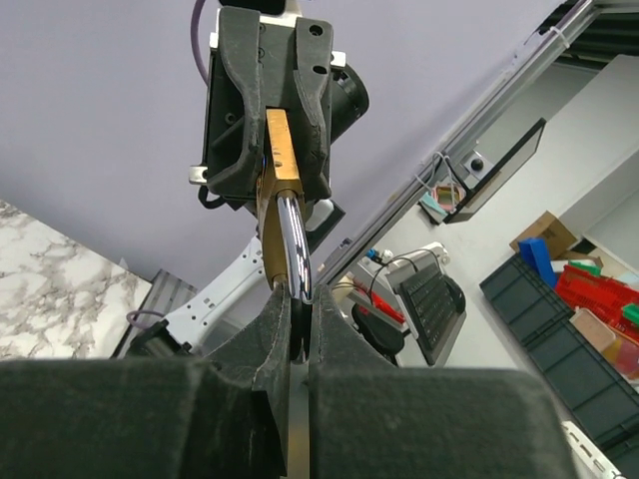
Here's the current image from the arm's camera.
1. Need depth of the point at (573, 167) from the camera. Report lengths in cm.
about 268.5 centimetres
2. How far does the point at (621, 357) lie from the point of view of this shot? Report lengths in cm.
about 186.4 centimetres
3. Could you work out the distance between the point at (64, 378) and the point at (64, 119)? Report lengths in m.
about 0.819 metres
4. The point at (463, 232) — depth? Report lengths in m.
about 3.257 metres
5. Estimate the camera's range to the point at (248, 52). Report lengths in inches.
about 7.4 inches
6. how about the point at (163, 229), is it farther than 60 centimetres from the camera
yes
